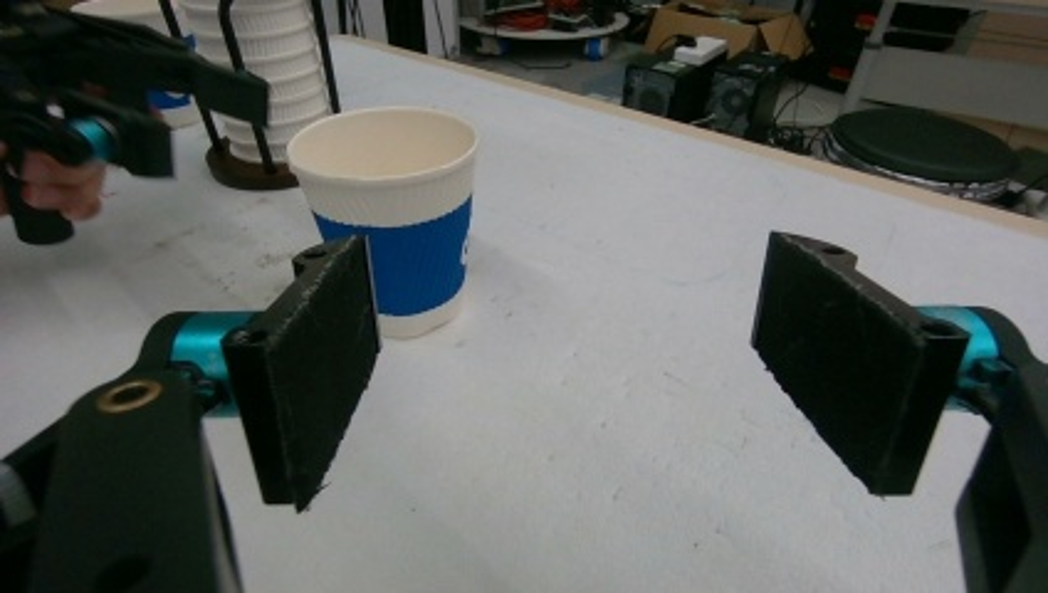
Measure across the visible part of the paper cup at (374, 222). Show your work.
Physical size ~ 6.4 cm
Edge pixels: (317, 222), (468, 222)
Apparent size = 468 - 317 = 151 px
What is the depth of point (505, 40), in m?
2.977
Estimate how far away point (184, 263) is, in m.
0.313
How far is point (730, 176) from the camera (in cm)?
40.6
